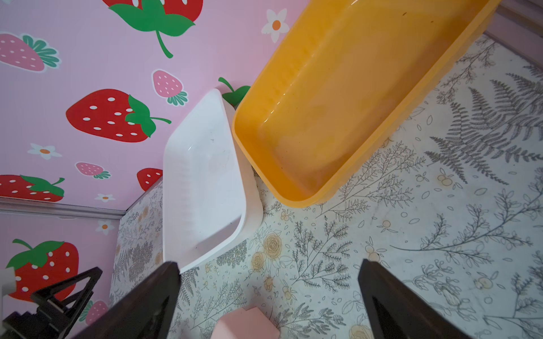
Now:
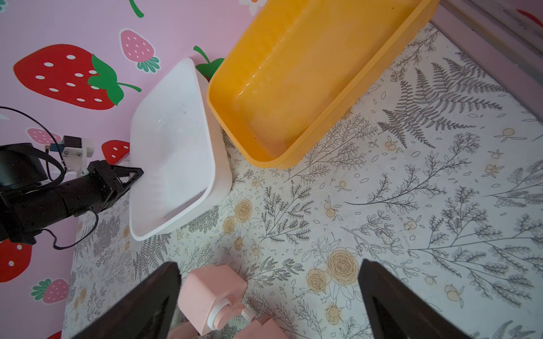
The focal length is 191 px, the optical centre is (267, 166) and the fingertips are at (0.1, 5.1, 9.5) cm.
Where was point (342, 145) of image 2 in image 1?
[383, 177]
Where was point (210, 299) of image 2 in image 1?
out of view
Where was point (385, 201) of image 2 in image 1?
[444, 249]
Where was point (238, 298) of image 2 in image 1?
out of view
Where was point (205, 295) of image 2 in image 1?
out of view
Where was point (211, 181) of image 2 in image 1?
[243, 215]
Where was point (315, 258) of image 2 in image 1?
[358, 312]
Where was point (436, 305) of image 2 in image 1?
out of view
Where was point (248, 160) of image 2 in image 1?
[277, 197]
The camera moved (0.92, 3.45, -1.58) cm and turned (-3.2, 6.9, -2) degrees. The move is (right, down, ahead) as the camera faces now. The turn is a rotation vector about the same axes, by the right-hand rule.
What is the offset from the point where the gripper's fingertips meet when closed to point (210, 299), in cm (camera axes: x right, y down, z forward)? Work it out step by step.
In image 1: out of view, so can't triangulate
Depth by eye ≈ 25.1 cm
Right of the camera ≈ -7.6 cm
Down from the camera ≈ 16.4 cm
Offset = (right, down, depth) - fingertips = (-7.6, 16.4, 25.1) - (0.1, 5.1, 9.5) = (-7.7, 11.3, 15.6) cm
Would closing now pinch that exact spot? no
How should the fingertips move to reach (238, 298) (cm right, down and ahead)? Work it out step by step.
In image 1: out of view, so can't triangulate
Depth by eye ≈ 29.3 cm
Right of the camera ≈ -4.6 cm
Down from the camera ≈ 19.0 cm
Offset = (right, down, depth) - fingertips = (-4.6, 19.0, 29.3) - (0.1, 5.1, 9.5) = (-4.7, 13.9, 19.8) cm
Would closing now pinch that exact spot? no
